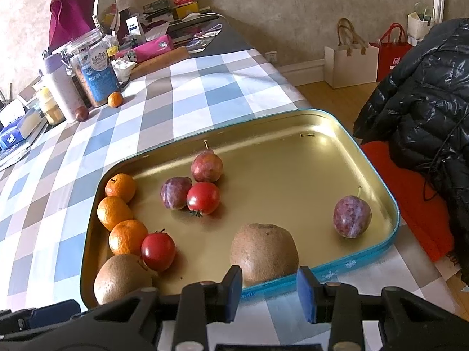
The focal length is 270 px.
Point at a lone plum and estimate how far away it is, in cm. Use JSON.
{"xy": [352, 215], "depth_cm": 22.5}
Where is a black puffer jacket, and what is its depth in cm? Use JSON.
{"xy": [461, 132], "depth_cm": 50.9}
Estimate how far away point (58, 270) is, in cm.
26.0
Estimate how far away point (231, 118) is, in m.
0.397
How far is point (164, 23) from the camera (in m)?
1.135
